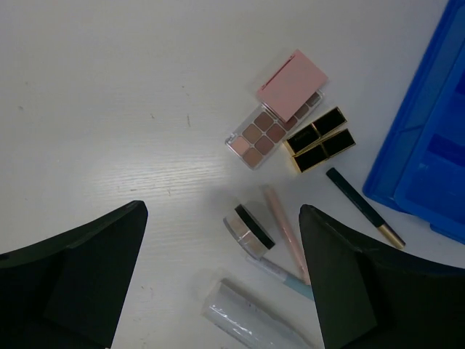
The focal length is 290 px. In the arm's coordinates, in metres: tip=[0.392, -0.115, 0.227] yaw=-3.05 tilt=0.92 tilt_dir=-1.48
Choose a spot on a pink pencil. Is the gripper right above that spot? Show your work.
Pink pencil: pixel (272, 198)
Where the gripper would land: (228, 196)
Offset right in the image ~ 0.055 m
Offset up in the image ~ -0.002 m
Image right, in the arm's axes = (cos(yaw), sin(yaw)) = (cos(-3.05), sin(-3.05)) = (-0.996, -0.091)
Image up, in the arm's axes = (-sin(yaw), cos(yaw)) = (0.091, -0.996)
Move = offset right * image right + offset up * image up = 0.055 * (-0.996, -0.091) + (-0.002) * (0.091, -0.996) = (-0.055, -0.003) m
New position = tip + move = (0.392, -0.115) + (-0.055, -0.003) = (0.337, -0.118) m
Distance to move = sqrt((-0.055)**2 + (-0.003)**2) = 0.055 m
Lined up (within 0.02 m)? 0.055 >= 0.02, so no
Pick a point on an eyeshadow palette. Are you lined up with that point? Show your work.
Eyeshadow palette: pixel (264, 131)
Where the gripper would land: (228, 196)
Offset right in the image ~ 0.045 m
Offset up in the image ~ 0.081 m
Image right, in the arm's axes = (cos(yaw), sin(yaw)) = (cos(-3.05), sin(-3.05)) = (-0.996, -0.091)
Image up, in the arm's axes = (-sin(yaw), cos(yaw)) = (0.091, -0.996)
Move = offset right * image right + offset up * image up = 0.045 * (-0.996, -0.091) + 0.081 * (0.091, -0.996) = (-0.037, -0.085) m
New position = tip + move = (0.392, -0.115) + (-0.037, -0.085) = (0.355, -0.200) m
Distance to move = sqrt((-0.037)**2 + (-0.085)**2) = 0.093 m
Lined up (within 0.02 m)? 0.093 >= 0.02, so no
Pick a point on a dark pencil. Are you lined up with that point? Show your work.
Dark pencil: pixel (335, 176)
Where the gripper would land: (228, 196)
Offset right in the image ~ 0.134 m
Offset up in the image ~ 0.026 m
Image right, in the arm's axes = (cos(yaw), sin(yaw)) = (cos(-3.05), sin(-3.05)) = (-0.996, -0.091)
Image up, in the arm's axes = (-sin(yaw), cos(yaw)) = (0.091, -0.996)
Move = offset right * image right + offset up * image up = 0.134 * (-0.996, -0.091) + 0.026 * (0.091, -0.996) = (-0.131, -0.038) m
New position = tip + move = (0.392, -0.115) + (-0.131, -0.038) = (0.261, -0.153) m
Distance to move = sqrt((-0.131)**2 + (-0.038)**2) = 0.136 m
Lined up (within 0.02 m)? 0.136 >= 0.02, so no
